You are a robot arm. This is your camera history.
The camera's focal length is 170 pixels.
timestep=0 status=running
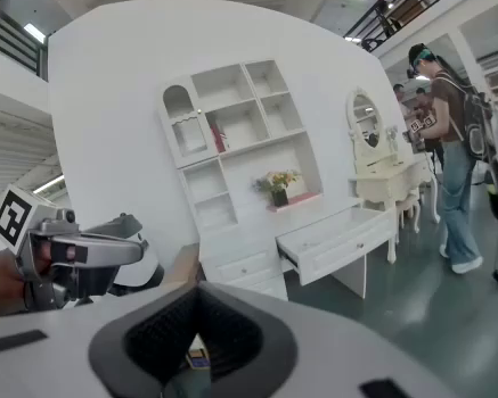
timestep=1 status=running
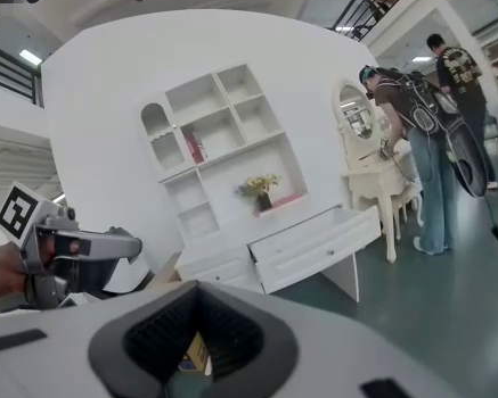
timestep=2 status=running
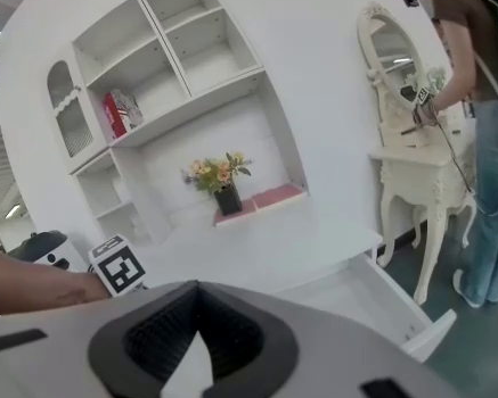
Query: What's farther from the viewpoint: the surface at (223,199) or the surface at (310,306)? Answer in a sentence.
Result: The surface at (223,199) is further.
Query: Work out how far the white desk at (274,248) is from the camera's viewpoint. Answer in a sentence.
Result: It's 0.474 meters away.
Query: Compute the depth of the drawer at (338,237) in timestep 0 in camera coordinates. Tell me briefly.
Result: Roughly 0.704 meters from the viewpoint.
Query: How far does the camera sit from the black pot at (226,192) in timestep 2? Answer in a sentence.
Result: The black pot at (226,192) in timestep 2 sits about 0.722 meters away.
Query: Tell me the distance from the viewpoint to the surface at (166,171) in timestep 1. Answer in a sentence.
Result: Its depth is about 1.086 meters.
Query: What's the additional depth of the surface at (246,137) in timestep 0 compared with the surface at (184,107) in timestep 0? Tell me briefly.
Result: 0.292 meters behind.
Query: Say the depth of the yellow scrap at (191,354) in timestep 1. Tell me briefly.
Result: Maybe 0.815 meters.
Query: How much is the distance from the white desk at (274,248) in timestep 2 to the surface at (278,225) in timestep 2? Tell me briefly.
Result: Approximately 0.118 meters.
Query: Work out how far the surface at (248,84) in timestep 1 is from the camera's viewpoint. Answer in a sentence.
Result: It's roughly 1.333 meters from the lens.
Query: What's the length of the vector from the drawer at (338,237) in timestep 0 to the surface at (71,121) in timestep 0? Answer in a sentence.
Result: I'd say 2.230 meters.
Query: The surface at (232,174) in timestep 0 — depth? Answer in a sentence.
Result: It's about 1.405 meters away.
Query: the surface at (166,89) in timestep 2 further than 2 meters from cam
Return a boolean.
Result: false
